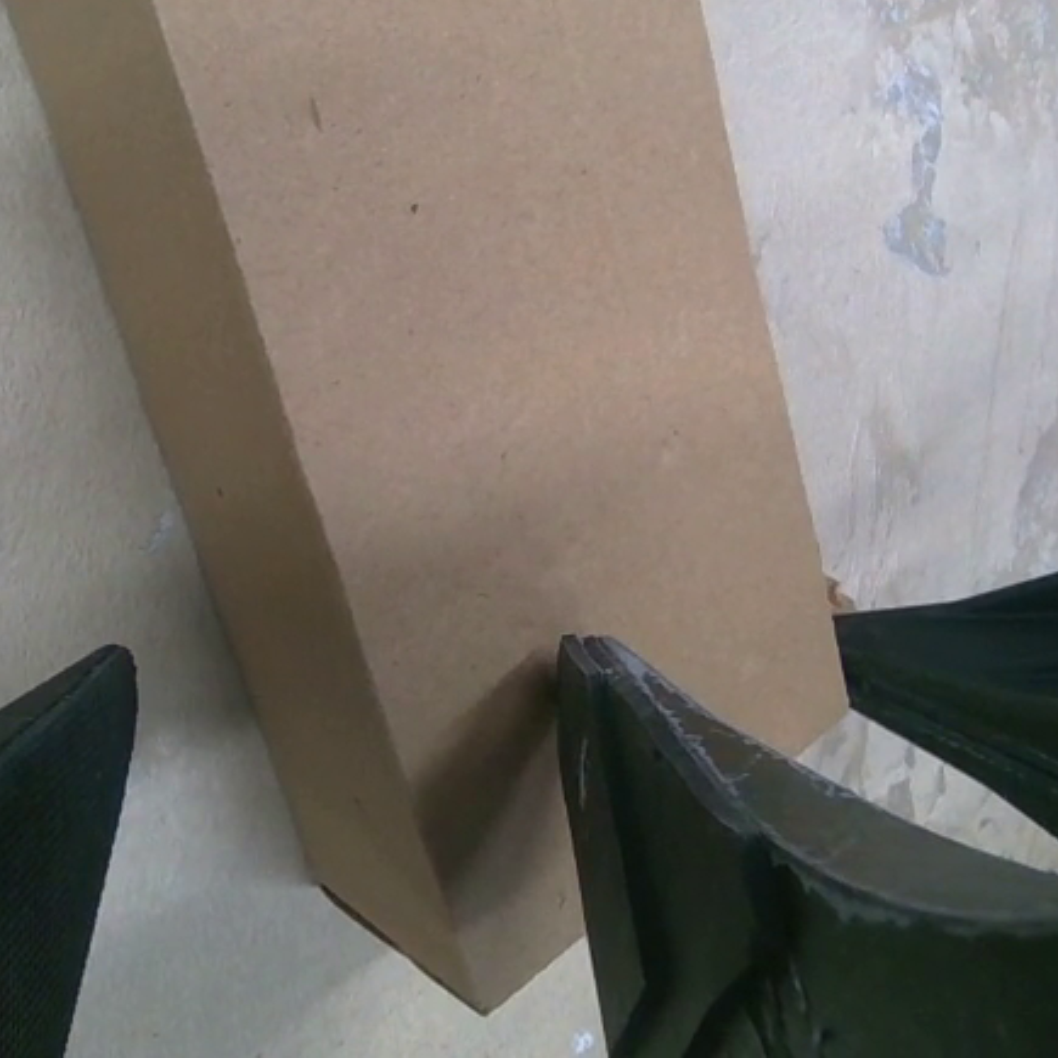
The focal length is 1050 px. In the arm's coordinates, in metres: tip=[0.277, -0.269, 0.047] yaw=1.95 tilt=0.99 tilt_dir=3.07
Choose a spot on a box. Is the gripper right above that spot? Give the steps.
Box: at (373, 86)
Spot straight below the gripper: (360, 652)
Offset right in the picture ~ -0.009 m
Offset up in the picture ~ 0.072 m
Picture right, in the arm's axes = (cos(yaw), sin(yaw)) = (cos(1.95), sin(1.95)) = (-0.370, 0.929)
Picture up, in the arm's axes = (-sin(yaw), cos(yaw)) = (-0.929, -0.370)
Move = offset right * picture right + offset up * picture up = -0.009 * (-0.370, 0.929) + 0.072 * (-0.929, -0.370) = (-0.064, -0.035) m
Goal = tip + move = (0.277, -0.269) + (-0.064, -0.035) = (0.213, -0.304) m
Distance to move = sqrt((-0.064)**2 + (-0.035)**2) = 0.073 m
Lined up (within 0.02 m)? 0.073 >= 0.02, so no
